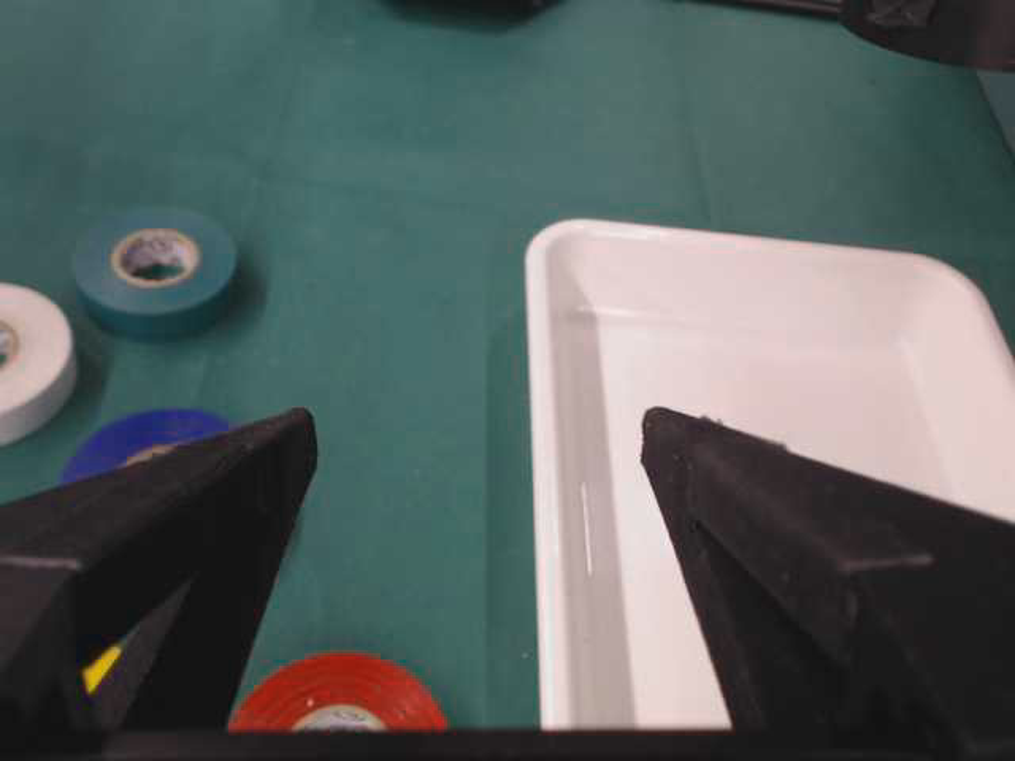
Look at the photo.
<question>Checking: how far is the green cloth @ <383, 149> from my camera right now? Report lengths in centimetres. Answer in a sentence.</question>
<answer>The green cloth @ <383, 149> lies at roughly 55.3cm from the camera.</answer>
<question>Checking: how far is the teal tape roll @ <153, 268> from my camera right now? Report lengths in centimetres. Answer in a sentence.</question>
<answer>The teal tape roll @ <153, 268> lies at roughly 45.9cm from the camera.</answer>
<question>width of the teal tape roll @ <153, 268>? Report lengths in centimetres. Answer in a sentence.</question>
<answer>The real-world width of the teal tape roll @ <153, 268> is close to 6.5cm.</answer>
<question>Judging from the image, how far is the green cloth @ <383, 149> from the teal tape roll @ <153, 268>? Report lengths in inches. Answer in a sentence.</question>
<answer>The straight-line distance between the green cloth @ <383, 149> and the teal tape roll @ <153, 268> is 6.0in.</answer>
